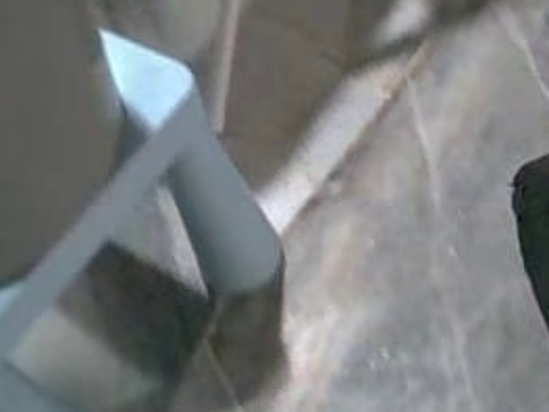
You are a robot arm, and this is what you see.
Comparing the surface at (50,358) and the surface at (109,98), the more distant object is the surface at (50,358).
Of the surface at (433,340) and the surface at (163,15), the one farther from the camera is the surface at (163,15).
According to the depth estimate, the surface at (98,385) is 825 millimeters from the camera.
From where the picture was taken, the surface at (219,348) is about 828 millimeters away.
